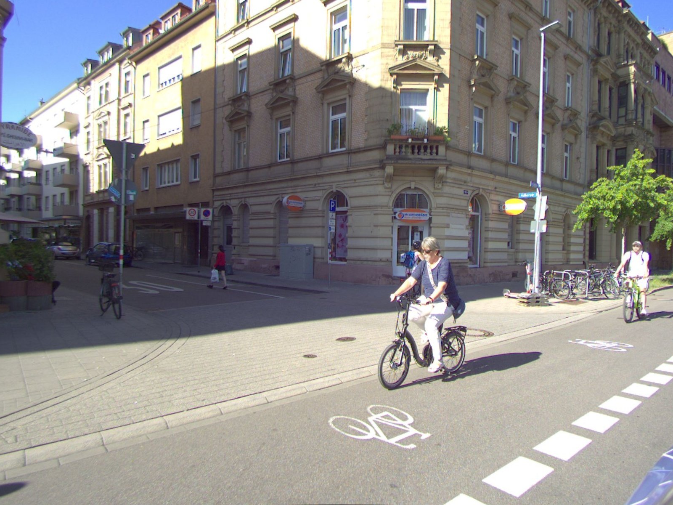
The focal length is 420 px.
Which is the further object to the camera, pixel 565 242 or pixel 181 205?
pixel 181 205

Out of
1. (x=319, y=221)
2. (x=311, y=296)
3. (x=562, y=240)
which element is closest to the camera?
(x=311, y=296)

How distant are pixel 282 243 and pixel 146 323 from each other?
11.0m

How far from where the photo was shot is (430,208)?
644 inches

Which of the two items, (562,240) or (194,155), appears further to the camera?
(194,155)

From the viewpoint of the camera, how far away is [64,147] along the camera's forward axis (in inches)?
1509

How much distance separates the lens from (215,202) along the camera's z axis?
78.5 feet

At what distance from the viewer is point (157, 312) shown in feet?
32.3

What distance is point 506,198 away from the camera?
1871cm

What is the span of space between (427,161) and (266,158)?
891 centimetres

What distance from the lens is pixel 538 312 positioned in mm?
10409

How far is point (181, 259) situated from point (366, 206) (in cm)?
1490

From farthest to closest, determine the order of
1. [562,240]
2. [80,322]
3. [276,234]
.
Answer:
[562,240] > [276,234] > [80,322]

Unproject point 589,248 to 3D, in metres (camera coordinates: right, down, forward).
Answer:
(15.03, -0.23, 24.64)

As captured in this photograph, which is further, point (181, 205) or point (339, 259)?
point (181, 205)

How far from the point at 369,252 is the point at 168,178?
19.2 m

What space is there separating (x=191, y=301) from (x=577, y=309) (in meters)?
10.4

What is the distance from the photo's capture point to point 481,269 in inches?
688

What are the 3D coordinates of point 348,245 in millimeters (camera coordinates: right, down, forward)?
(491, -262, 17179)

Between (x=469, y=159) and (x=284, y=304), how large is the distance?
10.2m

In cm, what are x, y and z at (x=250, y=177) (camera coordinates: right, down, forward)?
(-450, -374, 2174)

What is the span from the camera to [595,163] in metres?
24.8

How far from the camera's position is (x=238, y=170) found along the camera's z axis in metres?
22.3
